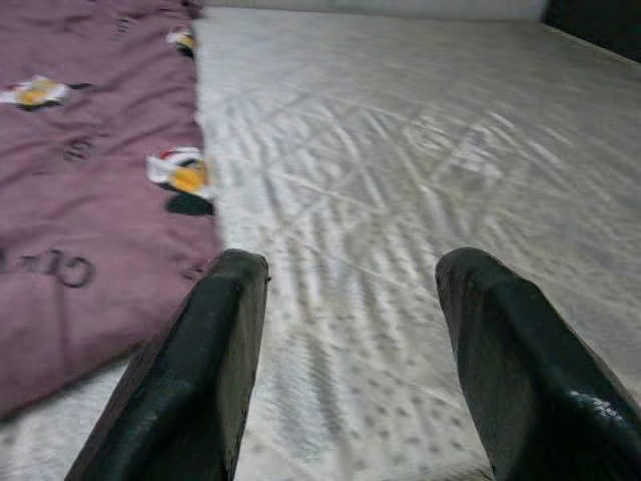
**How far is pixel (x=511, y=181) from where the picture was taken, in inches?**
23 inches

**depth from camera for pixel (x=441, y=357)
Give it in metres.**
0.35 metres

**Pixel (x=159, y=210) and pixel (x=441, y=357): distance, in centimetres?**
31 centimetres

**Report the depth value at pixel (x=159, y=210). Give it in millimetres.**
429 millimetres

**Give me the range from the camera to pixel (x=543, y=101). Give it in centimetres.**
86 centimetres

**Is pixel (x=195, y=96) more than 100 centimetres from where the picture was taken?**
no

